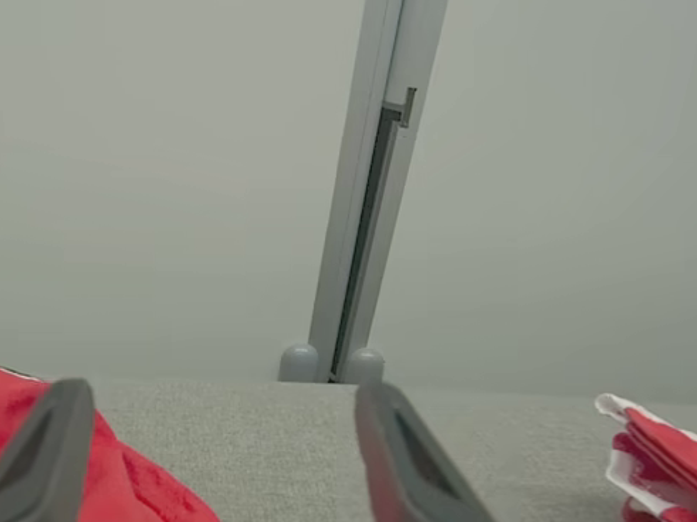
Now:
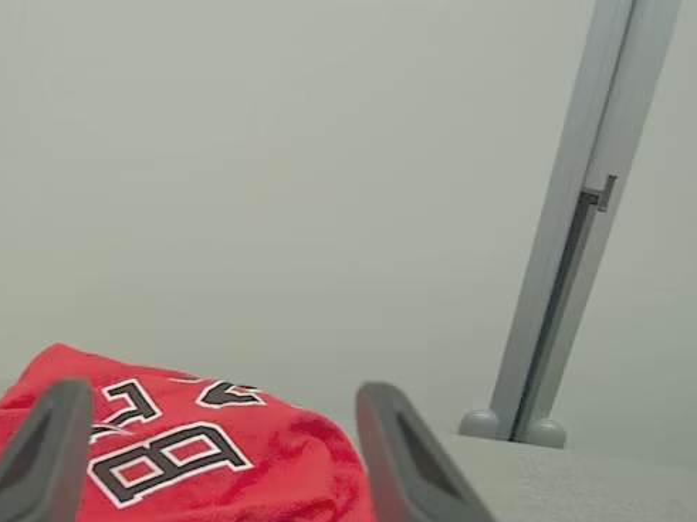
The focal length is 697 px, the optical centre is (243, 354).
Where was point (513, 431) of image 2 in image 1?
[333, 366]
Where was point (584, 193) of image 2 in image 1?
[385, 109]
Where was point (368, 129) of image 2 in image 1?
[149, 40]
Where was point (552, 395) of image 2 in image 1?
[368, 323]
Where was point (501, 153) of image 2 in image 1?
[297, 65]
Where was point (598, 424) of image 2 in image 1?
[418, 349]
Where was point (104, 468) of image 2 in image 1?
out of view
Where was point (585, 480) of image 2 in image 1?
hidden
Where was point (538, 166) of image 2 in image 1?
[337, 79]
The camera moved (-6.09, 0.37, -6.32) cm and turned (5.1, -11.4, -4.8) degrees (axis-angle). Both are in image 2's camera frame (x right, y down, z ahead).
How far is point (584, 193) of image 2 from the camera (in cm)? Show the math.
In image 1: (385, 109)
Lens distortion: small
With the camera's turn undone = (385, 109) rotated by (-5.1, 11.4, 4.8) degrees = (550, 182)
Parallax in x = 550 − 584 = -34 px
Pixels from centre = 550 − 243 = 307 px
Depth = (focal length × move right − pixels from centre × move ahead) / parallax = (697 × (-6.09) − 307 × (-6.32)) / (-34) = (-4244.73 − (-1940.24)) / (-34) = -2304.49 / (-34) = 67.8 cm
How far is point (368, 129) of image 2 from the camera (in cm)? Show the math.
In image 1: (149, 40)
Lens distortion: small
With the camera's turn undone = (149, 40) rotated by (-5.1, 11.4, 4.8) degrees = (312, 112)
Parallax in x = 312 − 368 = -56 px
Pixels from centre = 312 − 243 = 69 px
Depth = (focal length × move right − pixels from centre × move ahead) / parallax = (697 × (-6.09) − 69 × (-6.32)) / (-56) = (-4244.73 − (-436.08)) / (-56) = -3808.65 / (-56) = 68.0 cm
